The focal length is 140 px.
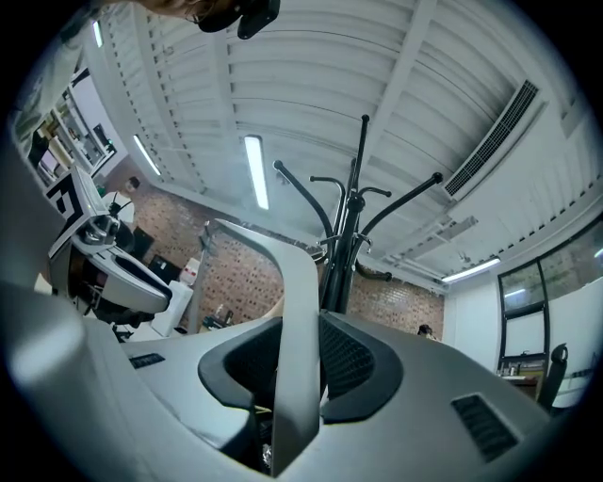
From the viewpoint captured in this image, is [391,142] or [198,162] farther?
[198,162]

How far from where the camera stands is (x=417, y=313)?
3.201 meters

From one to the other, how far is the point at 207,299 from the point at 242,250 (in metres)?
1.388

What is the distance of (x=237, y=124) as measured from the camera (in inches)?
76.49

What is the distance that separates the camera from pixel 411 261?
3.095 metres

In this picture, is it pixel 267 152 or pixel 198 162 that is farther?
pixel 198 162

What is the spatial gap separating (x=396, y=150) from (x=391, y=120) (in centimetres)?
40.5

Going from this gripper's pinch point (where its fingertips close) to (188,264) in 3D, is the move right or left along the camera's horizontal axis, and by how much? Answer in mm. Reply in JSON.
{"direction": "left", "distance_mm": 2225}

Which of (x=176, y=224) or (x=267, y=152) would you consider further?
(x=176, y=224)

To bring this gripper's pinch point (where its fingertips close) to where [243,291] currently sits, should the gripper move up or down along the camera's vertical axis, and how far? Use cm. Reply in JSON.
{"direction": "down", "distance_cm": 106.0}

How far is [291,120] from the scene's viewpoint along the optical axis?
1.671 metres

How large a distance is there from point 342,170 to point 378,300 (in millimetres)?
3179

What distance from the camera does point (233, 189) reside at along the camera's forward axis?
11.853 feet

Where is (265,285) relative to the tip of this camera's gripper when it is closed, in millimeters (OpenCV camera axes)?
(-689, 945, 2935)

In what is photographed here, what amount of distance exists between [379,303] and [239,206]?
4.663 m

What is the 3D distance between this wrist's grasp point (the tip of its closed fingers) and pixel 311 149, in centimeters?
238.5

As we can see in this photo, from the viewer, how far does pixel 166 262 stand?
2866mm

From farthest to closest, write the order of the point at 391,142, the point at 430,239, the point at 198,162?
the point at 198,162 → the point at 430,239 → the point at 391,142

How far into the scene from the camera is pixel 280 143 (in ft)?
6.751

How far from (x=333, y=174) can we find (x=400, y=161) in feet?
3.494

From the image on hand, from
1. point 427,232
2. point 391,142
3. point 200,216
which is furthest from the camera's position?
point 200,216

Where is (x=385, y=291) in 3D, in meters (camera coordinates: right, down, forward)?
(2.376, 1.364, 3.363)

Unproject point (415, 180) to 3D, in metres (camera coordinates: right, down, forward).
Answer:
(1.764, -0.893, 1.675)

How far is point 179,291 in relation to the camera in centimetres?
225.6

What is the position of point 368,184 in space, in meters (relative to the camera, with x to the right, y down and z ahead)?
(1.171, -0.904, 2.109)

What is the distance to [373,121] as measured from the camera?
1.204 meters

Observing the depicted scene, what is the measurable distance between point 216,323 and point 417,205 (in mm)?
4016
